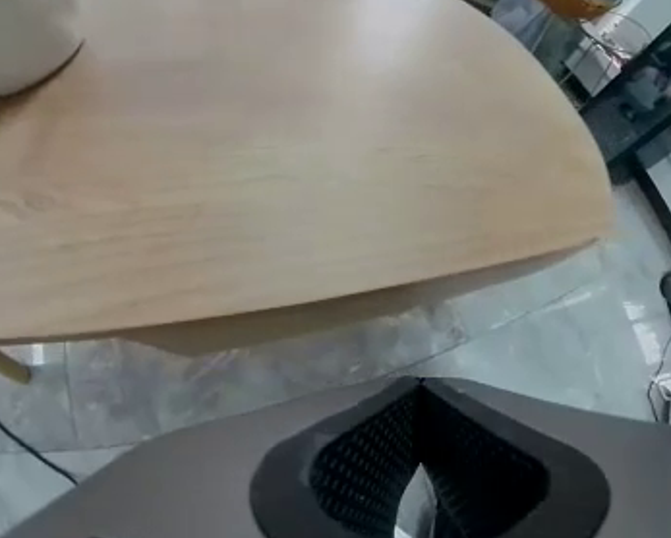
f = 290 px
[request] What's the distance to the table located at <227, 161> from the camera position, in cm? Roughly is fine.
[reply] about 16 cm
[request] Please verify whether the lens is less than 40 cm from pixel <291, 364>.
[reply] no
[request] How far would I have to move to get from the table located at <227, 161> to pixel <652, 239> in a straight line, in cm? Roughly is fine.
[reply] about 208 cm
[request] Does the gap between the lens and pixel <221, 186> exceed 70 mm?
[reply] yes
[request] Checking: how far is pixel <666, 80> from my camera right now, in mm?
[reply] about 555 mm
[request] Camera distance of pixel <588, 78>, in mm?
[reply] about 1373 mm
